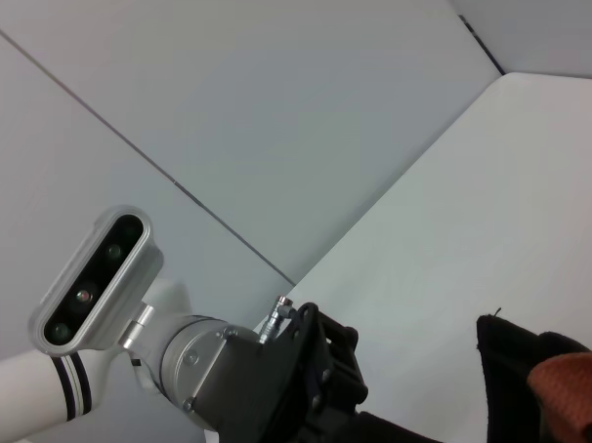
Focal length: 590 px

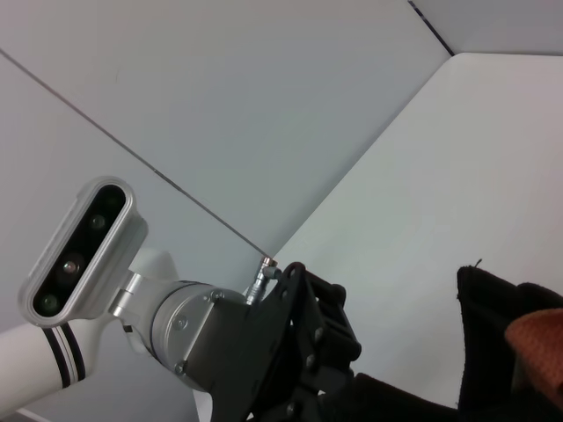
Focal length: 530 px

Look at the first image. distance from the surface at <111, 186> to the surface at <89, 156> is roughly 0.04 m
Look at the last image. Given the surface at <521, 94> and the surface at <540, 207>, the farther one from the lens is the surface at <521, 94>.
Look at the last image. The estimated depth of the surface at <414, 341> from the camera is 0.47 m.
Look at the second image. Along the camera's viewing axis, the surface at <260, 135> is 0.72 m out.
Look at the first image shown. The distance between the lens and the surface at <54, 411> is 0.40 m.
